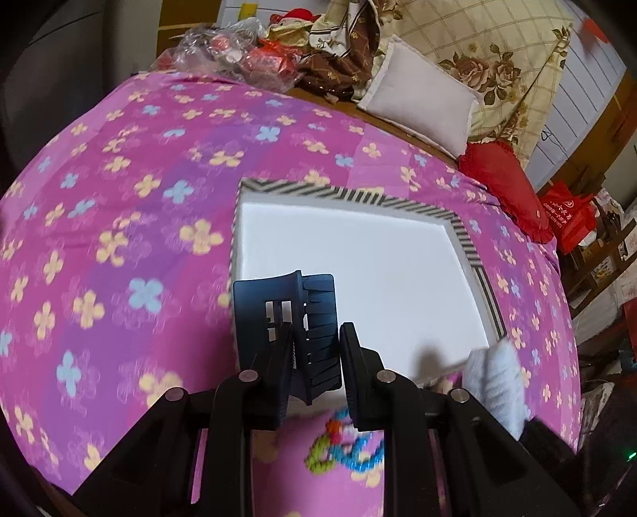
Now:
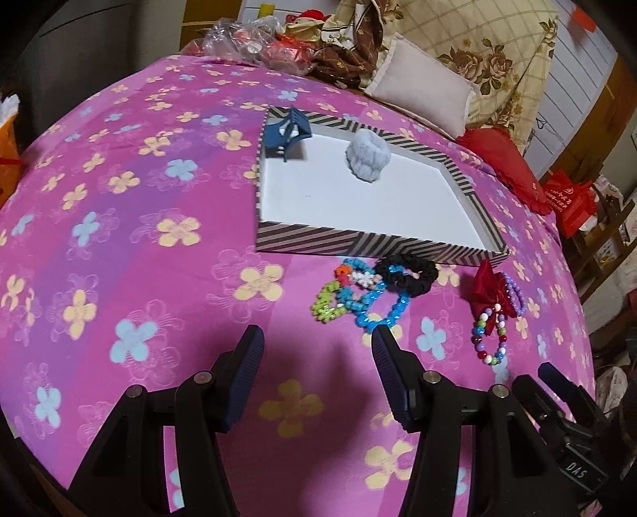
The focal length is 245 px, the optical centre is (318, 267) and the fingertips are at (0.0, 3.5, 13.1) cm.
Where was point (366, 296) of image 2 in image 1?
[354, 449]
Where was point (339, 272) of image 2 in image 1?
[329, 427]
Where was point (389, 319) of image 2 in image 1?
[376, 460]
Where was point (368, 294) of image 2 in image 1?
[356, 446]
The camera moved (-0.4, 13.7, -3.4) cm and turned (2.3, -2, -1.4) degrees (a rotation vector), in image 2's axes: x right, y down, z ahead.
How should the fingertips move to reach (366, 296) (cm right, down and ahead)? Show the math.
Match in image 1: (354, 449)
Lens distortion: too large to triangulate
Estimated depth: about 19.0 cm
Right of the camera: about 3.7 cm
Down from the camera: about 2.4 cm
Offset = (right, down, depth) - fingertips = (3.7, 2.4, 19.0) - (0.0, 3.5, 13.1) = (3.7, -1.1, 5.9) cm
Between the fingers? no
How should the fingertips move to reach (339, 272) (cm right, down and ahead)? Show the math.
Match in image 1: (329, 427)
Lens distortion: too large to triangulate
Estimated depth: about 19.9 cm
Right of the camera = (x - centre x) * depth / focal length = (339 - 318) * 19.9 / 245 = 1.7 cm
Down from the camera = (y - centre y) * depth / focal length = (272 - 267) * 19.9 / 245 = 0.4 cm
Offset = (right, down, depth) - fingertips = (1.7, 0.4, 19.9) - (0.0, 3.5, 13.1) = (1.7, -3.1, 6.8) cm
Between the fingers? no
